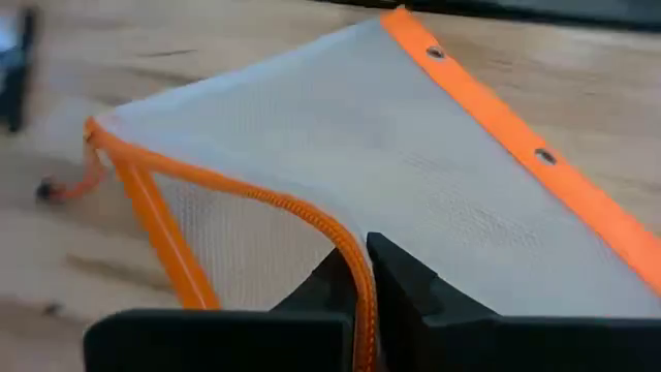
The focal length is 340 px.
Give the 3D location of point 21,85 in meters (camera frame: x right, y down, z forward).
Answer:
(-0.266, -0.088, 0.282)

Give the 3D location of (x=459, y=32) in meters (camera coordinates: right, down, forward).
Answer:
(0.101, -0.126, 0.266)

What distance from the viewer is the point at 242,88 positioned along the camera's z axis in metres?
0.25

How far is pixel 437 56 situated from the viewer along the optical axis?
0.26m

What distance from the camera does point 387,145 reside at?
0.23 metres

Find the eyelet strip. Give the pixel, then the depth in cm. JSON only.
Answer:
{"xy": [537, 155], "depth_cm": 22.1}

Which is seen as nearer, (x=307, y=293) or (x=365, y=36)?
(x=307, y=293)

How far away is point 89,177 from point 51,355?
0.12 metres

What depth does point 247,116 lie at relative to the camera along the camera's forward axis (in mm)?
235

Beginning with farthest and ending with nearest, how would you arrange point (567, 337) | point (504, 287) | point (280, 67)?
point (280, 67) → point (504, 287) → point (567, 337)

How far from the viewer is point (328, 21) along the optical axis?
0.911ft

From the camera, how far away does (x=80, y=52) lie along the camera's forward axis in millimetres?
290

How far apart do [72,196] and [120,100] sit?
0.08 meters

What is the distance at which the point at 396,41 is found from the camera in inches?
10.47

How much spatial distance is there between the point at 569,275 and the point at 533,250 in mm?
22

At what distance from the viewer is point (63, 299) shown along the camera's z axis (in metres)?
0.22

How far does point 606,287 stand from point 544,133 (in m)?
0.10

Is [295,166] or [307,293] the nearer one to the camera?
[307,293]
